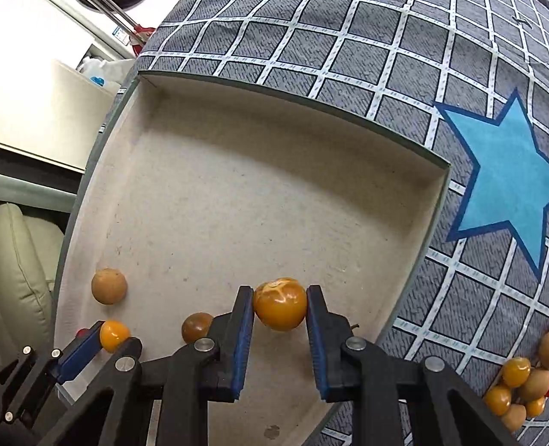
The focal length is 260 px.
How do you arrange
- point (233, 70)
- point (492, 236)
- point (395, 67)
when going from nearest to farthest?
point (492, 236), point (395, 67), point (233, 70)

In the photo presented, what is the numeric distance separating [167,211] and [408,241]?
152 mm

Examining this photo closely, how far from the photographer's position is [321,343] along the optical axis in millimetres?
80

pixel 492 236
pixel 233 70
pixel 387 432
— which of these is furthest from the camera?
pixel 233 70

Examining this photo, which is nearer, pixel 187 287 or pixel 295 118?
pixel 295 118

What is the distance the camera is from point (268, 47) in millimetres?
170

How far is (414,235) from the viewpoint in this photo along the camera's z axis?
0.122 meters

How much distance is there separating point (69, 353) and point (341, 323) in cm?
16.8

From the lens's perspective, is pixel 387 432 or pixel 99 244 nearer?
pixel 387 432

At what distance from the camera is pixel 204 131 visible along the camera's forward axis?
170 millimetres

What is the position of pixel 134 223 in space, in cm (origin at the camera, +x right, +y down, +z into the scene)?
(-10.4, 0.0, 17.6)

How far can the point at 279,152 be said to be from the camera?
155 millimetres

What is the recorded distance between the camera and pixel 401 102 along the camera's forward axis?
14.2 cm

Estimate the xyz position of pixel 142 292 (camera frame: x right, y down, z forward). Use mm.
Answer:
(-94, 50, 168)

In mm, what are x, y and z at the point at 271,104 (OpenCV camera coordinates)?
(-2, -66, 136)

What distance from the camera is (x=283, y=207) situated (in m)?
0.151

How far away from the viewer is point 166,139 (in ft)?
0.583

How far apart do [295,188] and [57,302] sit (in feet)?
0.697

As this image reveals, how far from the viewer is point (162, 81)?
0.519 feet

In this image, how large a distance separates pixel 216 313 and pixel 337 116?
13.1 centimetres

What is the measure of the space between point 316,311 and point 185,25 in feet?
0.881

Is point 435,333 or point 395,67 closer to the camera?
point 435,333

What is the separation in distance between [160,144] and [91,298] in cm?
14.4
